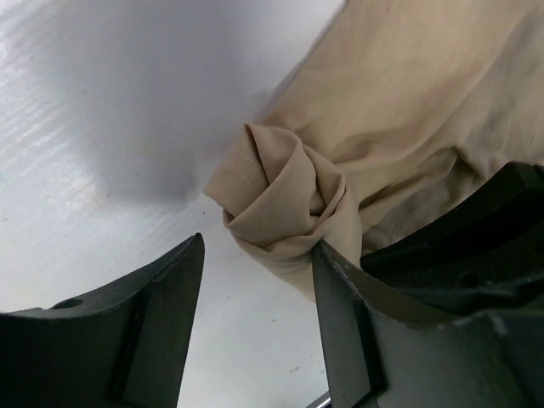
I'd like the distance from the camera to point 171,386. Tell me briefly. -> Its depth is about 106mm.
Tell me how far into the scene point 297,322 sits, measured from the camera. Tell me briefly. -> About 266mm from the camera.
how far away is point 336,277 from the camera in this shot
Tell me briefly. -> 100mm or so.
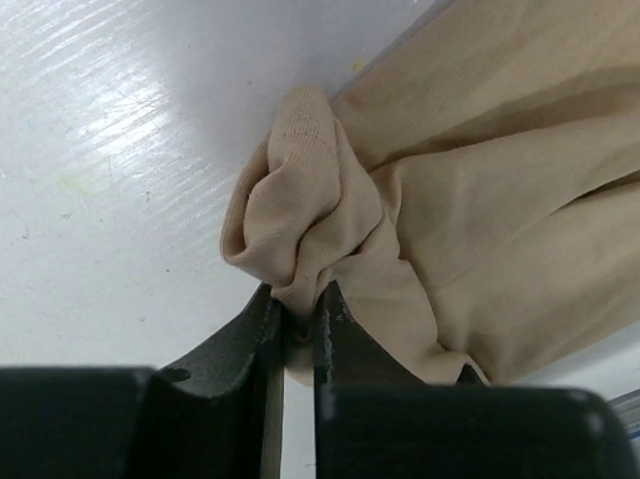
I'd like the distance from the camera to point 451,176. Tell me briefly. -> Its depth is about 157mm.
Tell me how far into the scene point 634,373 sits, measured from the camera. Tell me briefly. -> About 311mm from the camera.
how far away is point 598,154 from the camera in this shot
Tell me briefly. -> 162mm or so.
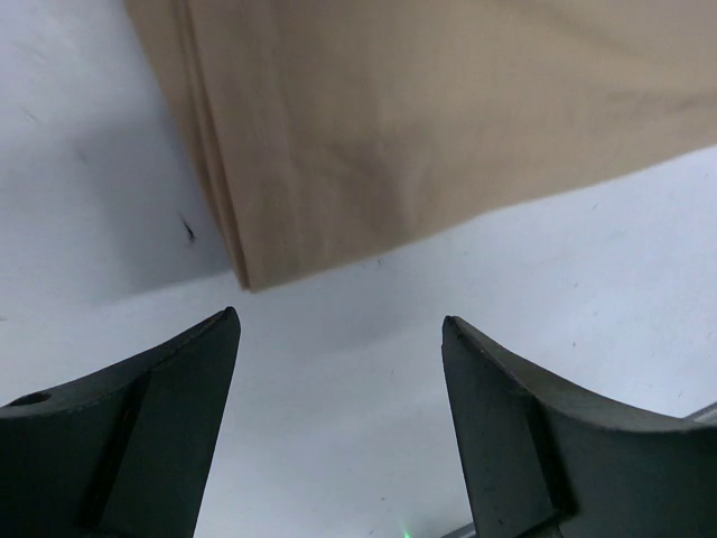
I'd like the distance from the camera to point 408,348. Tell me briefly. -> Its depth is about 228mm.
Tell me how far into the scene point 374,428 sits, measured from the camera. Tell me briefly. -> About 251mm from the camera.
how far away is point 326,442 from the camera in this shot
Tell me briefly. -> 242mm or so.
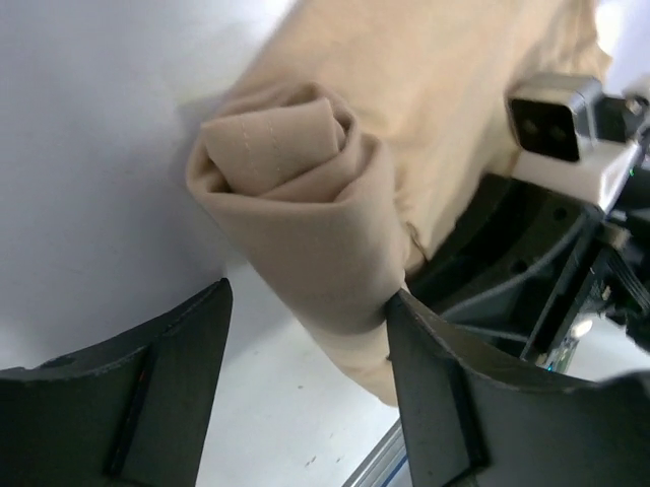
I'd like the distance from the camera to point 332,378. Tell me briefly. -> Its depth is about 244mm.
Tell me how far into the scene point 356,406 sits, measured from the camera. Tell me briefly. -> About 286mm from the camera.
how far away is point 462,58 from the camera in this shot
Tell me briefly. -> 183mm or so.
